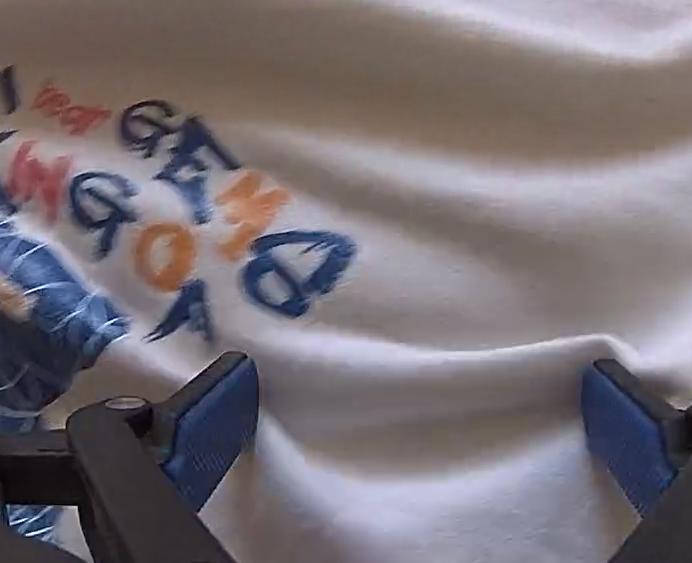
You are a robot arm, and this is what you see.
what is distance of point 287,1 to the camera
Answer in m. 0.199 metres from the camera.
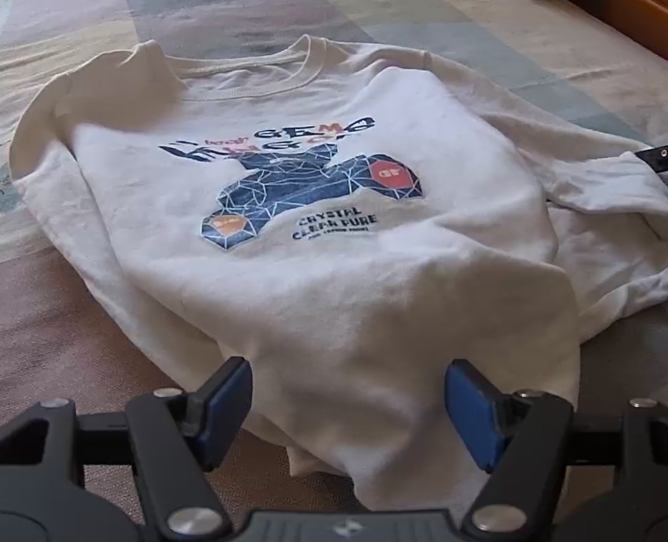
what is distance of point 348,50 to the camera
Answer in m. 0.476 metres from the camera.
